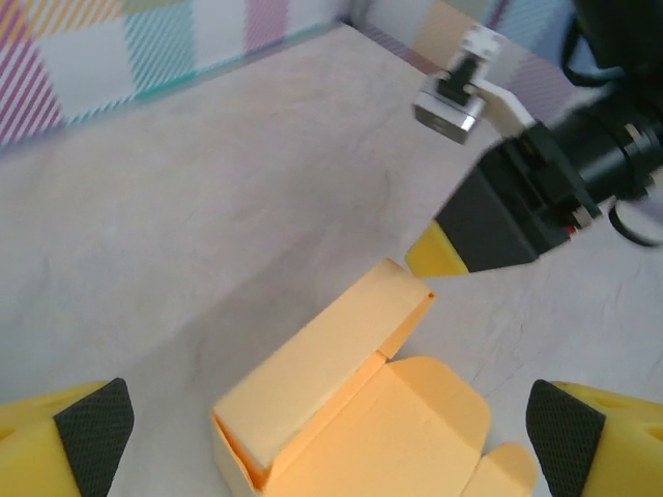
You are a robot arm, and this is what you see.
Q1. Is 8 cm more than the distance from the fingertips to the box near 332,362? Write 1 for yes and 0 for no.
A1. 0

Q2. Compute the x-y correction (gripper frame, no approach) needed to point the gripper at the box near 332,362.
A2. 0.3 cm right; 8.1 cm down

